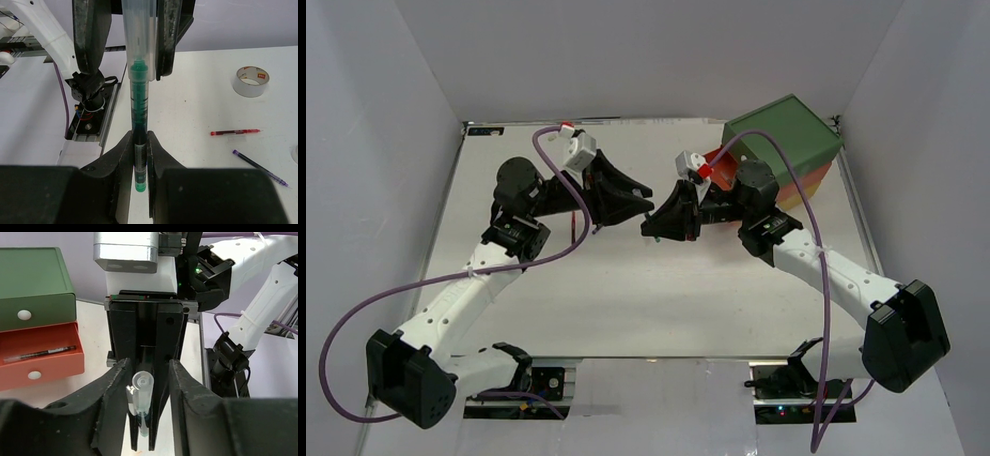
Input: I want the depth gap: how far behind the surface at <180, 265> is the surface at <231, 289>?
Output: 5.3 cm
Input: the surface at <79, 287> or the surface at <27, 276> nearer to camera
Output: the surface at <27, 276>
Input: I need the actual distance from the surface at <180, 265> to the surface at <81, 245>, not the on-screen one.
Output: 55.9 cm
